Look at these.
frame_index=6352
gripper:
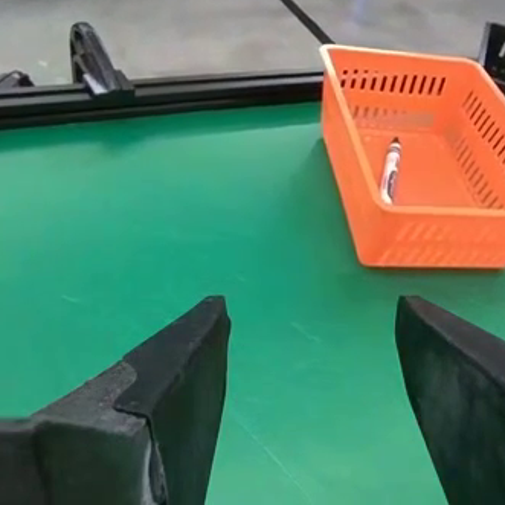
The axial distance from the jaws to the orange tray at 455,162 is 24 cm.
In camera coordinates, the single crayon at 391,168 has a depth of 32 cm.
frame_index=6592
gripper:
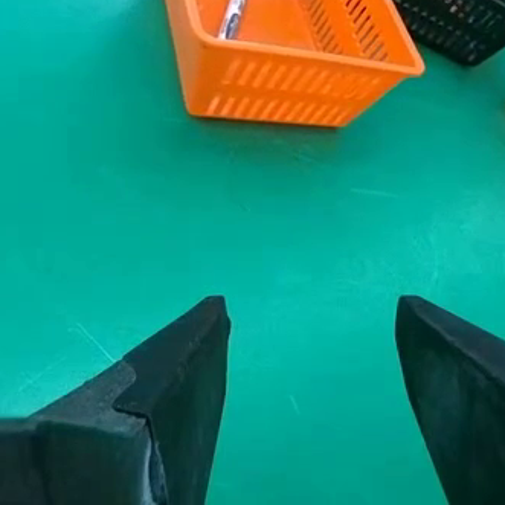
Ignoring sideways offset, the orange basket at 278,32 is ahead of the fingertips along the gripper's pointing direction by 22 cm.
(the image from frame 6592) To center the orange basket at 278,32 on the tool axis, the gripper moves 0 cm left and 7 cm up.
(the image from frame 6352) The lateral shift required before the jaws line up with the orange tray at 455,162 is 12 cm right.
